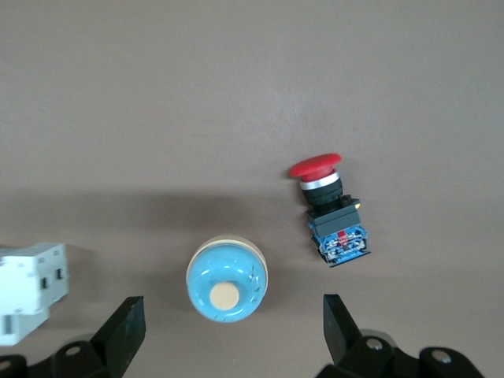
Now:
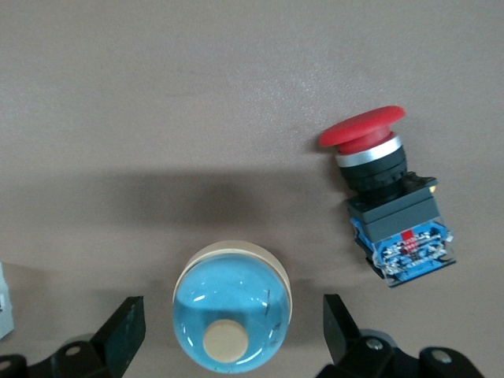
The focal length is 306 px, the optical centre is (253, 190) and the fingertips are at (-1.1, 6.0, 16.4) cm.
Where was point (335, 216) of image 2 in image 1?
[299, 222]
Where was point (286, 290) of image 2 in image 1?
[264, 268]
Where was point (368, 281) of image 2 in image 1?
[319, 266]
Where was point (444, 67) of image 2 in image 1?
[371, 129]
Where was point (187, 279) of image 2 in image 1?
[200, 257]
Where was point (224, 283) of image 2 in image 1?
[224, 261]
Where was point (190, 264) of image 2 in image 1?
[200, 249]
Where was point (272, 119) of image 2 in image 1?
[260, 155]
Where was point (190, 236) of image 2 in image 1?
[200, 233]
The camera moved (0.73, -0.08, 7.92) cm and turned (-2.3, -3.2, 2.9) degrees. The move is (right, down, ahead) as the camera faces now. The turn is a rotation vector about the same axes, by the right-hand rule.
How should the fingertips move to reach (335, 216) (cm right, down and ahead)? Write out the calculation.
In image 1: (299, 222)
Lens distortion: small
With the camera's turn undone = (299, 222) rotated by (2.3, 3.2, -2.9) degrees = (318, 207)
Parallax in x = 318 - 335 = -17 px
Pixels from centre = 318 - 253 = 65 px
Depth = (focal length * move right - pixels from centre * move ahead) / parallax = (306 * 0.73 - 65 * 7.92) / (-17) = (223.38 - 514.8) / (-17) = -291.42 / (-17) = 17.1 cm
Right of the camera = (x - centre x) * depth / focal length = (335 - 253) * 17.1 / 306 = 4.6 cm
Down from the camera = (y - centre y) * depth / focal length = (216 - 190) * 17.1 / 306 = 1.5 cm
Offset = (right, down, depth) - fingertips = (4.6, 1.5, 17.1) - (-1.1, 6.0, 16.4) = (5.7, -4.5, 0.7) cm
Between the fingers? no
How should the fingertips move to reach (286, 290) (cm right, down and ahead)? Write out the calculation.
In image 1: (264, 268)
Lens distortion: small
With the camera's turn undone = (264, 268) rotated by (2.3, 3.2, -2.9) degrees = (285, 254)
Parallax in y = 254 - 290 = -36 px
Pixels from centre = 254 - 190 = 64 px
Depth = (focal length * move down - pixels from centre * move ahead) / parallax = (306 * (-0.08) - 64 * 7.92) / (-36) = (-24.48 - 506.88) / (-36) = -531.36 / (-36) = 14.8 cm
Right of the camera = (x - centre x) * depth / focal length = (286 - 253) * 14.8 / 306 = 1.6 cm
Down from the camera = (y - centre y) * depth / focal length = (290 - 190) * 14.8 / 306 = 4.8 cm
Offset = (right, down, depth) - fingertips = (1.6, 4.8, 14.8) - (-1.1, 6.0, 16.4) = (2.7, -1.2, -1.6) cm
Between the fingers? maybe
